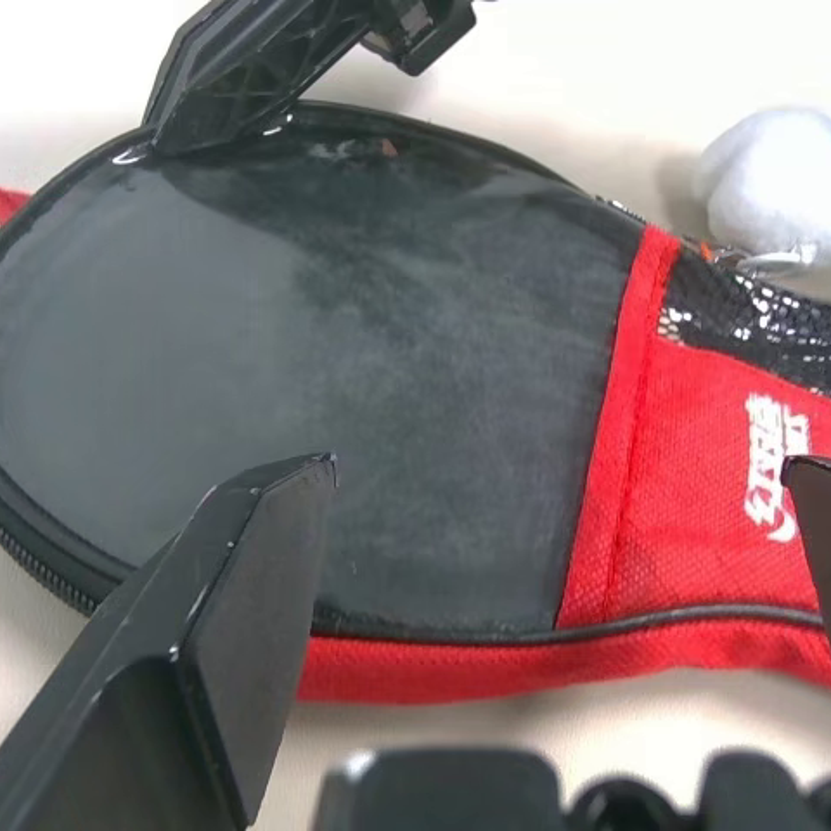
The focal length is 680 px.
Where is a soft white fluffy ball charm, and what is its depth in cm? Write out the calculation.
Location: (786, 182)
Edge pixels: (756, 115), (819, 265)
Size in pixels = √((819 − 756)² + (265 − 115)²) = 163 px
True size ≈ 6.0 cm
Distance = focal length × true size ÷ size in pixels = 680 × 6.0 ÷ 163 = 25.0 cm
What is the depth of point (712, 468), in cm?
16.8
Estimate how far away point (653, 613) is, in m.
0.141
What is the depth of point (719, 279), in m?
0.217
